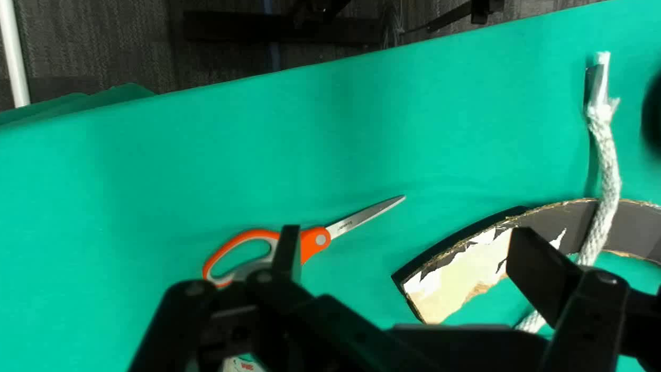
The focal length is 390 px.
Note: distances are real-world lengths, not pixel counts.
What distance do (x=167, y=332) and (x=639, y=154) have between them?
1.988ft

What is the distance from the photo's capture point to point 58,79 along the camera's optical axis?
1070 mm

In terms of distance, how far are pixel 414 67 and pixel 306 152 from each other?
138mm

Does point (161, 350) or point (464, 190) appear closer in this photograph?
point (161, 350)

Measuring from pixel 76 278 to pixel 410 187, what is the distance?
1.012ft

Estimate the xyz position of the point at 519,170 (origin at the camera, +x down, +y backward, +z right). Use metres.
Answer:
(-0.018, -0.441, 0.216)

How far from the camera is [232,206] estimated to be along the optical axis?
0.343 m

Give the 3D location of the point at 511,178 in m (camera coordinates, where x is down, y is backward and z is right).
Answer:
(-0.008, -0.438, 0.205)

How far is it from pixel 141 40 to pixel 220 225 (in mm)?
999

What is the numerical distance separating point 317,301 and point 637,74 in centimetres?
57.2

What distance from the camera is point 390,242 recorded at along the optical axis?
0.398 meters

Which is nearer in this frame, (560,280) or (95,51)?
(560,280)

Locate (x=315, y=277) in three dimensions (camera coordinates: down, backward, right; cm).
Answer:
(8.9, -37.7, -1.5)

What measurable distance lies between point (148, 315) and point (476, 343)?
0.321 m

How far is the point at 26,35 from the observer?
1.028 metres

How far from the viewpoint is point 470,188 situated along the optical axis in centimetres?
42.2

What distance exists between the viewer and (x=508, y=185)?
438 mm

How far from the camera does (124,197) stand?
317 millimetres

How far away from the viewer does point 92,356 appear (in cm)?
33.0

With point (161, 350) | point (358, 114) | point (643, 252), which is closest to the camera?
point (161, 350)

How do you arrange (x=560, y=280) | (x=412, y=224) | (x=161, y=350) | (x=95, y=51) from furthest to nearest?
1. (x=95, y=51)
2. (x=412, y=224)
3. (x=560, y=280)
4. (x=161, y=350)

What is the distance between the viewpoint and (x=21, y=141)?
0.957ft

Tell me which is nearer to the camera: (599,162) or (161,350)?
(161,350)
